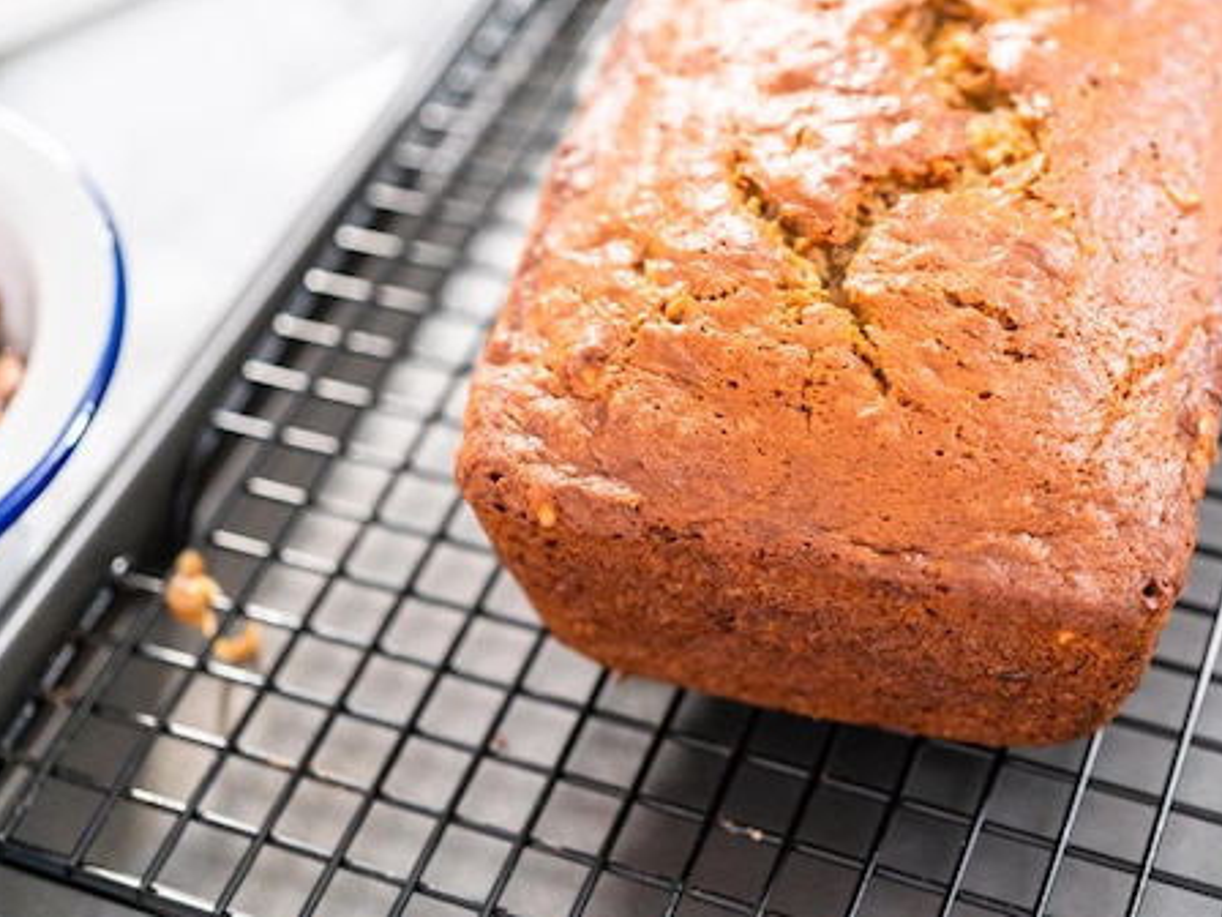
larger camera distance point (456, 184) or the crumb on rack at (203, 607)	Point (456, 184)
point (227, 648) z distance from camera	19.7 inches
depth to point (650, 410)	17.8 inches
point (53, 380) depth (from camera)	19.2 inches
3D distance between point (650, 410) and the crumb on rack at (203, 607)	3.8 inches
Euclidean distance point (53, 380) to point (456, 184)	4.8 inches
